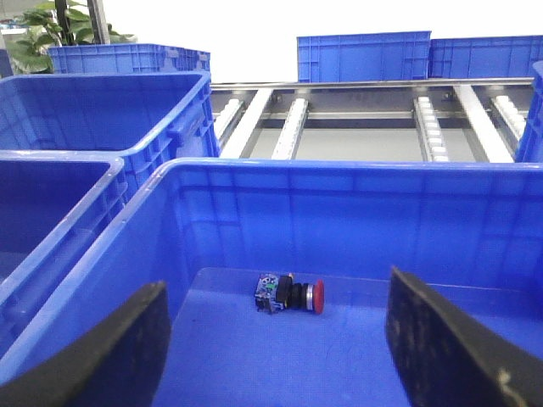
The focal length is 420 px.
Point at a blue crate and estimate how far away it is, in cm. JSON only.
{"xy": [391, 55], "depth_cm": 137.0}
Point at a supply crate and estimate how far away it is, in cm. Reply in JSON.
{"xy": [121, 58], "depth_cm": 154.9}
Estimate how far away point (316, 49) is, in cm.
141.6
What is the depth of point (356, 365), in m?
0.422
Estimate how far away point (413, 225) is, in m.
0.458
